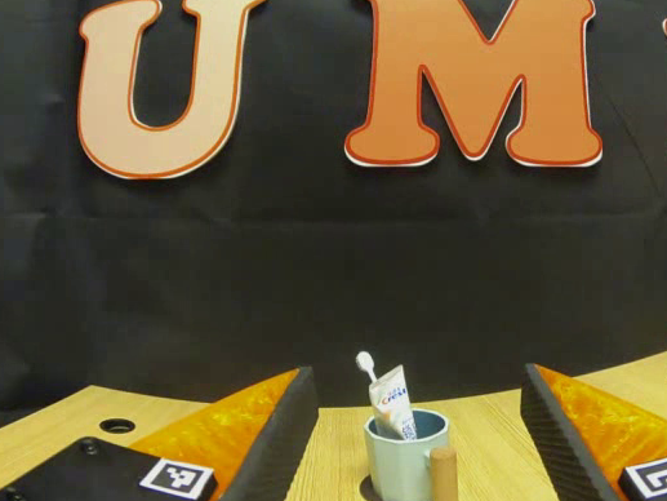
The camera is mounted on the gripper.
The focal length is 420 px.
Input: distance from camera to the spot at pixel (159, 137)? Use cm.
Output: 50.5 cm
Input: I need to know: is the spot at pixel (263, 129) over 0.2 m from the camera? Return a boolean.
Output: true
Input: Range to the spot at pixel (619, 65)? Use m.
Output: 0.455 m
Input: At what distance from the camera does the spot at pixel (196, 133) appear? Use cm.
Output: 50.1 cm
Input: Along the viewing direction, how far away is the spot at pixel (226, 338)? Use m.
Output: 0.561 m
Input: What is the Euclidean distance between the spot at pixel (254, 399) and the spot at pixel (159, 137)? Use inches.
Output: 19.1 in
